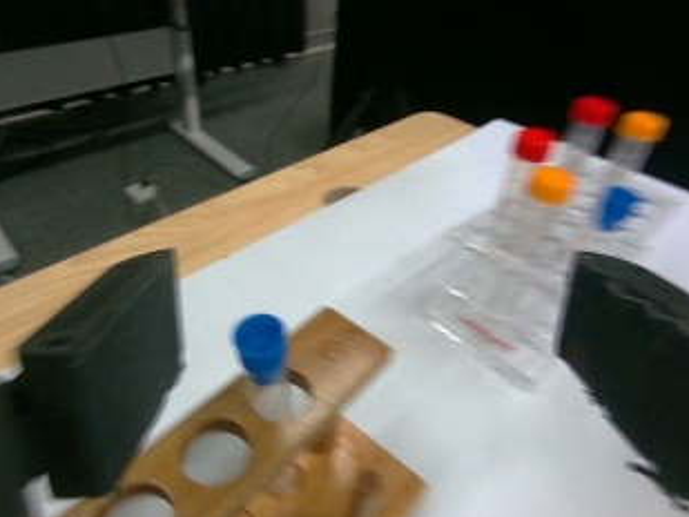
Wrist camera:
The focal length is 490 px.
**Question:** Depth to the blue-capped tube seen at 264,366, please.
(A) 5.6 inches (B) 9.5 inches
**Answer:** A

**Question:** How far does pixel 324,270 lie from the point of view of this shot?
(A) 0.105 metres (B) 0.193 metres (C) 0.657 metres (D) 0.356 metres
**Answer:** D

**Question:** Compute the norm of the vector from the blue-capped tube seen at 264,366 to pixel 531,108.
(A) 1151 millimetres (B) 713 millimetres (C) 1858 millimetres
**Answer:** A

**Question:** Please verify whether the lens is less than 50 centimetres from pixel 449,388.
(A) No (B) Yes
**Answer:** B

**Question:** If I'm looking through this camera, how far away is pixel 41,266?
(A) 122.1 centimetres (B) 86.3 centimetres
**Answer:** A

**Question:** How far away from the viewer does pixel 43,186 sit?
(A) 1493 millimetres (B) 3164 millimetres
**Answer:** A

